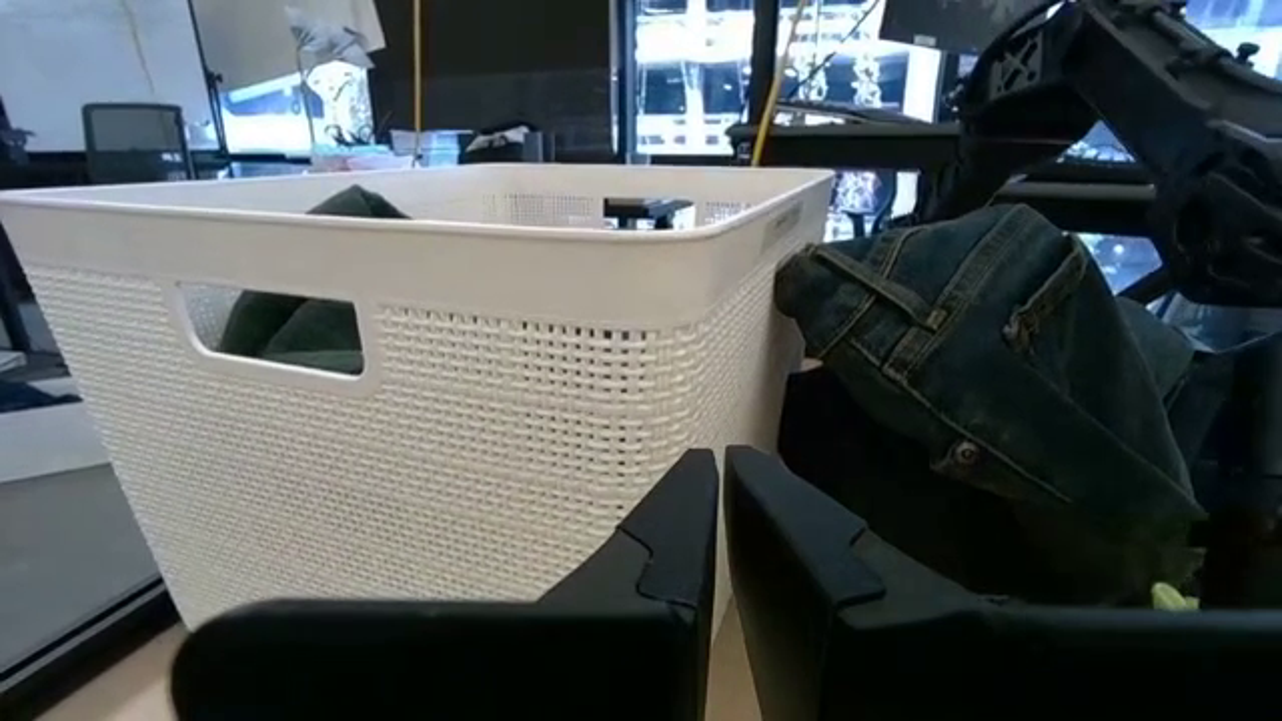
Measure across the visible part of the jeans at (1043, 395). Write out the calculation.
Real size: about 20.5 cm
Endpoints: (890, 231), (1196, 559)
Size in the image = sqrt((1196 - 890)^2 + (559 - 231)^2) = 449 px
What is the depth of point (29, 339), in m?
3.166
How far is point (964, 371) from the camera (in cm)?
26.5
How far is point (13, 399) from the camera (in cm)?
221.4
